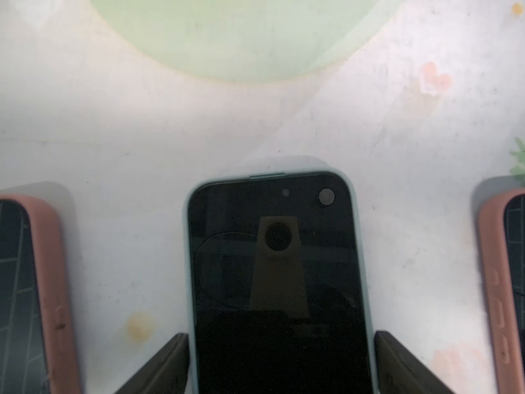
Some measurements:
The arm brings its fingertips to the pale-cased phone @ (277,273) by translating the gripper 0.1 in to the left, 0.9 in up and 0.4 in forward.
